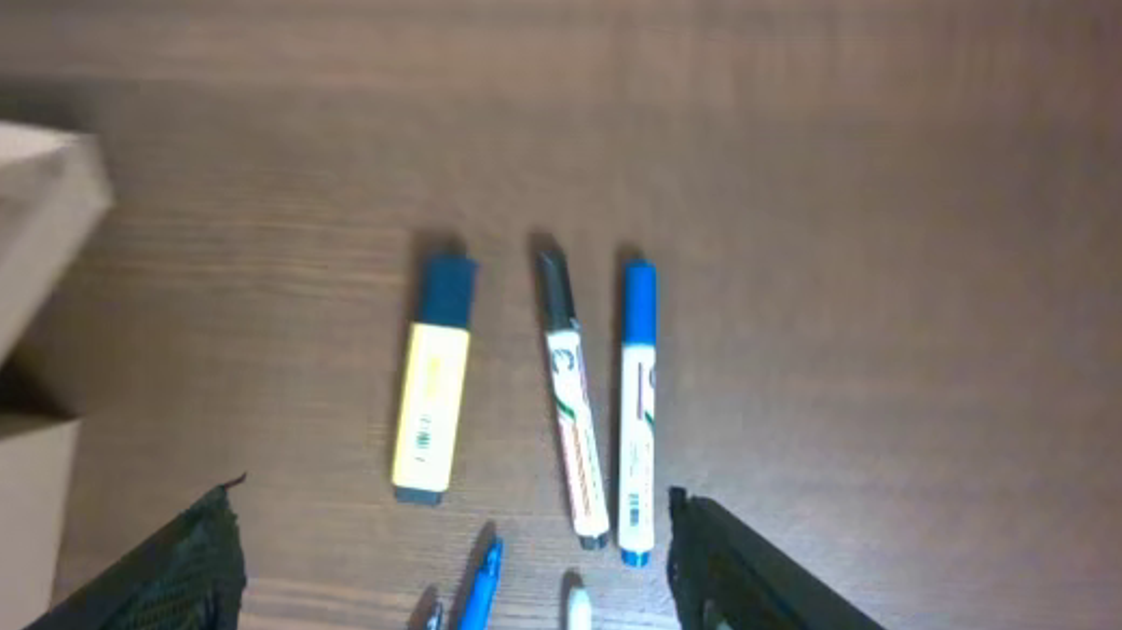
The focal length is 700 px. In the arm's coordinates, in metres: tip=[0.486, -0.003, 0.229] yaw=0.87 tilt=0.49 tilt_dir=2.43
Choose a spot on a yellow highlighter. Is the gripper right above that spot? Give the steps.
Yellow highlighter: pixel (439, 337)
Going straight down, the gripper lands at: (459, 380)
Gap right in the image ≈ -0.010 m
Gap up in the image ≈ 0.019 m
Image right, in the arm's axes = (cos(yaw), sin(yaw)) = (cos(0.87), sin(0.87)) = (0.645, 0.764)
Image up, in the arm's axes = (-sin(yaw), cos(yaw)) = (-0.764, 0.645)
Move = gap right × image right + gap up × image up = -0.010 × (0.645, 0.764) + 0.019 × (-0.764, 0.645) = (-0.021, 0.005) m
Goal = tip + move = (0.486, -0.003) + (-0.021, 0.005) = (0.465, 0.002) m
Distance to move = √((-0.021)² + 0.005²) = 0.022 m
Lined up (within 0.02 m)? 0.022 ≥ 0.02, so no
